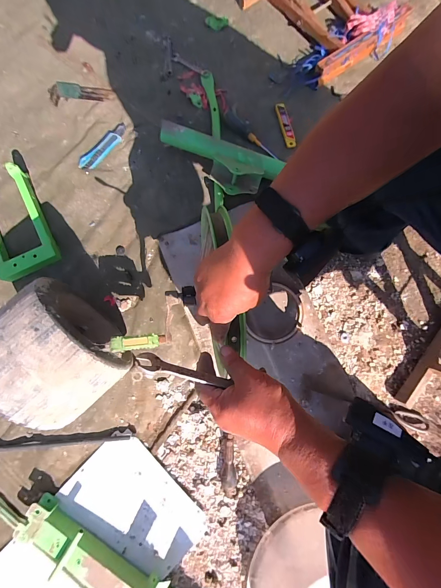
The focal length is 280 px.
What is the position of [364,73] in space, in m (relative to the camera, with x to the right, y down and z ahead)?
(0.402, -0.619, 0.796)

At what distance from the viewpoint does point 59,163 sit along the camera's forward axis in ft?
2.526

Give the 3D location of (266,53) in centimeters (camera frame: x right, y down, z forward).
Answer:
(12.9, -67.1, 79.3)

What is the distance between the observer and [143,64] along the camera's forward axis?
80.1cm

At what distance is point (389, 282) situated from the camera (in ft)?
2.330

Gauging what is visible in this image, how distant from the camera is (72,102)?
0.802m

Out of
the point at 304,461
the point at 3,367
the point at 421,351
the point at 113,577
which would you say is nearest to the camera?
the point at 304,461

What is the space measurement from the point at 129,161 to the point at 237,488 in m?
0.856

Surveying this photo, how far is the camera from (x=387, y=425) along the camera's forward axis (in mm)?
268

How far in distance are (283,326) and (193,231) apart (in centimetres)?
33.0

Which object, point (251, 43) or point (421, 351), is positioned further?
point (251, 43)

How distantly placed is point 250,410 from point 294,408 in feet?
0.150

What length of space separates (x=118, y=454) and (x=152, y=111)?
0.871 m

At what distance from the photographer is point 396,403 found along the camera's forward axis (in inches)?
25.88

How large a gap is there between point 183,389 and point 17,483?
0.409m

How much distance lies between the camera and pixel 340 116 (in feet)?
0.858

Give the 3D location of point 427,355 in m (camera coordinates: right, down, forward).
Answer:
(0.488, 0.146, 0.670)

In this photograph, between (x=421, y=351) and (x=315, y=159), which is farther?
(x=421, y=351)

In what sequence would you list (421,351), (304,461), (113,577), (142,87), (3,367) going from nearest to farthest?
(304,461) < (3,367) < (113,577) < (421,351) < (142,87)

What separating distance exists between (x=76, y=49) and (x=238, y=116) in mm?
537

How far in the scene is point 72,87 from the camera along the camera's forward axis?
79.8cm

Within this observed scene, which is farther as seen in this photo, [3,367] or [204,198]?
[204,198]

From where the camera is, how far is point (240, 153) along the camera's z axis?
2.267 feet
